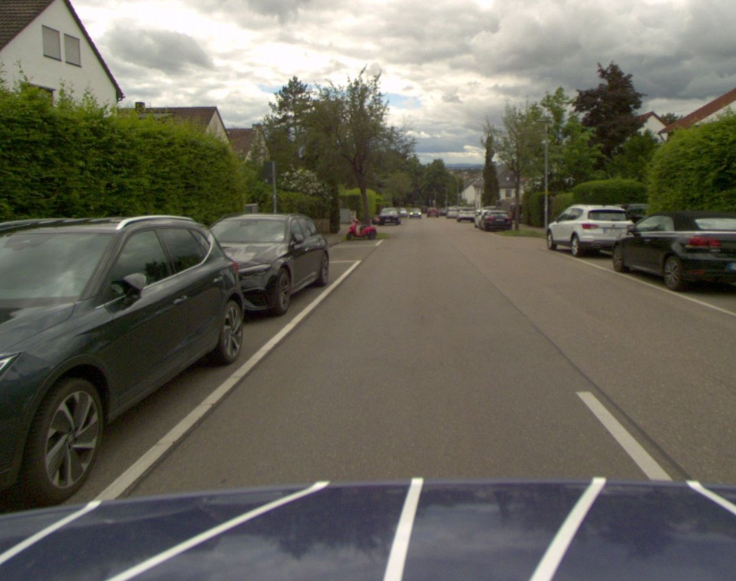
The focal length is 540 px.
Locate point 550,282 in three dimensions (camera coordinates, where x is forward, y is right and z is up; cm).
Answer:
(1148, 402, 18)

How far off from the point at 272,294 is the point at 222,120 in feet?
156

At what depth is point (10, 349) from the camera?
10.7ft

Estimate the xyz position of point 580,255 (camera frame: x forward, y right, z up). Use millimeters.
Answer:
(14781, 6097, 992)

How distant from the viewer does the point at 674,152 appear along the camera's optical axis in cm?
1684

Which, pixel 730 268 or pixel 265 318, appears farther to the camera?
pixel 730 268

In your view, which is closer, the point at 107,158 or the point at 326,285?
the point at 107,158

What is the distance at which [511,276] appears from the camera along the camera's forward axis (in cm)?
1266

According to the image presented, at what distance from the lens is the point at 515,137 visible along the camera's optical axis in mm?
29092

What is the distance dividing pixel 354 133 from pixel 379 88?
495 cm

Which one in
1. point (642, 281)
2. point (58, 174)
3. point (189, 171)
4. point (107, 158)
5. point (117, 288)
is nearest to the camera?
point (117, 288)

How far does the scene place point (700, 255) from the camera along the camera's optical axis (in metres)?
8.37

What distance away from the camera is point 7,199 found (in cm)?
733

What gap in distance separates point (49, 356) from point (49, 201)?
5870 millimetres

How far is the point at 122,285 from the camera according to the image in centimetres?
568

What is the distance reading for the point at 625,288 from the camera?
34.4 ft

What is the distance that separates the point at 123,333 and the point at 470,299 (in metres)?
6.90

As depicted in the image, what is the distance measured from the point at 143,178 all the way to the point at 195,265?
5.77 metres

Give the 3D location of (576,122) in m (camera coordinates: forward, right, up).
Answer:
(37.43, 15.66, 12.39)

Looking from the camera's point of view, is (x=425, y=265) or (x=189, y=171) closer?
(x=189, y=171)

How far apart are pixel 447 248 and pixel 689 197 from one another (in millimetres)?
8855

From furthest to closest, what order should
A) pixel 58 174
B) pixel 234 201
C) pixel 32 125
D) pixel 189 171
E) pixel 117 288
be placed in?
1. pixel 234 201
2. pixel 189 171
3. pixel 58 174
4. pixel 32 125
5. pixel 117 288

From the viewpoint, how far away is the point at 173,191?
11.9 meters
